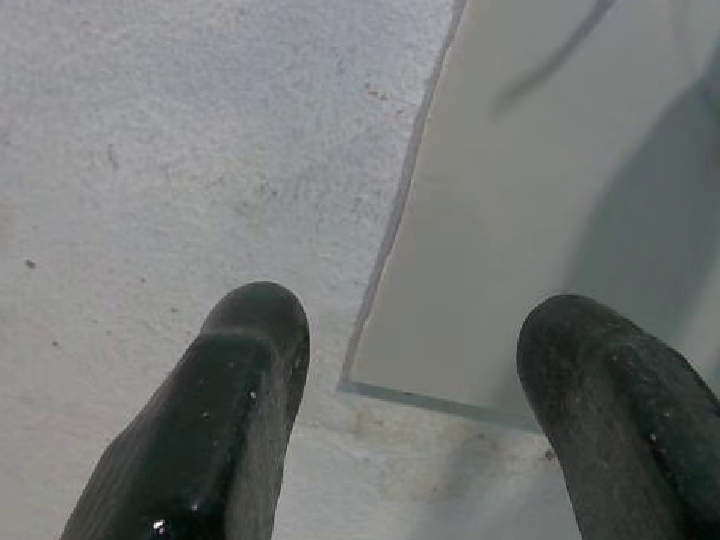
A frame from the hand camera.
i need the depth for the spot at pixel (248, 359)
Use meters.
0.073 meters
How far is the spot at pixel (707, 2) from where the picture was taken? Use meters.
0.186 meters
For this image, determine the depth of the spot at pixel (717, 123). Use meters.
0.200 meters
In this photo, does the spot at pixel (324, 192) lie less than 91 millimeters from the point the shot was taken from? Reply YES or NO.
NO
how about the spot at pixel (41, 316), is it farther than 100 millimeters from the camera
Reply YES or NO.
YES
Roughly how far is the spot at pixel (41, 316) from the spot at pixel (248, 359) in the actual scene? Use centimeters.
20.0 centimeters
